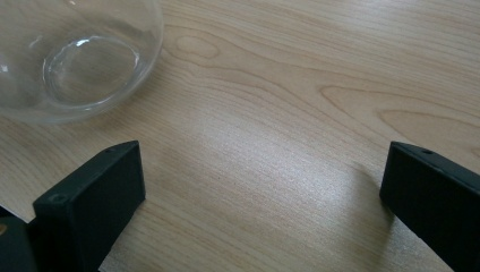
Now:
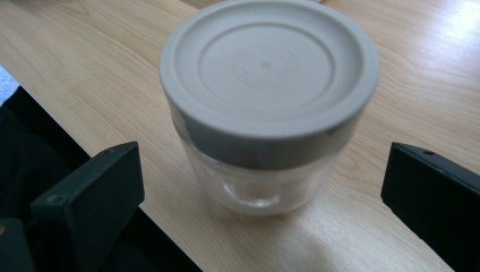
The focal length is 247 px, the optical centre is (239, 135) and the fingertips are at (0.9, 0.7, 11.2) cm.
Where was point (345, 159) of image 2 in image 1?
[205, 47]
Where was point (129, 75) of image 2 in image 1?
out of view
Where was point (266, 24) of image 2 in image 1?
out of view
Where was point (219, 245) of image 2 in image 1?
[33, 175]
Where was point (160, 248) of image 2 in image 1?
out of view
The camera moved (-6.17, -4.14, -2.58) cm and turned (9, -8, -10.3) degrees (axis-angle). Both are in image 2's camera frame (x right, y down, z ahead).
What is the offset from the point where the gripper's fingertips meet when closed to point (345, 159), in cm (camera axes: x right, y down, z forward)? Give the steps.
Match in image 1: (205, 47)
Lens distortion: small
Corrected for the turn = (205, 47) rotated by (-9, 8, 10.3) degrees = (252, 88)
Parallax in x = 252 − 345 = -93 px
Pixels from centre = 252 − 239 = 13 px
Depth = (focal length × move right − pixels from centre × move ahead) / parallax = (247 × (-6.17) − 13 × (-2.58)) / (-93) = (-1523.99 − (-33.54)) / (-93) = -1490.45 / (-93) = 16.0 cm
Right of the camera = (x − centre x) × depth / focal length = (345 − 239) × 16.0 / 247 = 6.9 cm
Down from the camera = (y − centre y) × depth / focal length = (159 − 135) × 16.0 / 247 = 1.6 cm
From the fingertips = (right, down, depth) − fingertips = (6.9, 1.6, 16.0) − (0.9, 0.7, 11.2) = (6.0, 0.9, 4.8) cm
Between the fingers? no
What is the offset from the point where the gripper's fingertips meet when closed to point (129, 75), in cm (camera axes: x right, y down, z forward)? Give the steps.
Match in image 1: out of view, so can't triangulate
Estimated depth ≈ 21.4 cm
Right of the camera = (x − centre x) × depth / focal length = (129 − 239) × 21.4 / 247 = -9.5 cm
Down from the camera = (y − centre y) × depth / focal length = (75 − 135) × 21.4 / 247 = -5.2 cm
From the fingertips = (right, down, depth) − fingertips = (-9.5, -5.2, 21.4) − (0.9, 0.7, 11.2) = (-10.4, -5.9, 10.2) cm
Between the fingers? no
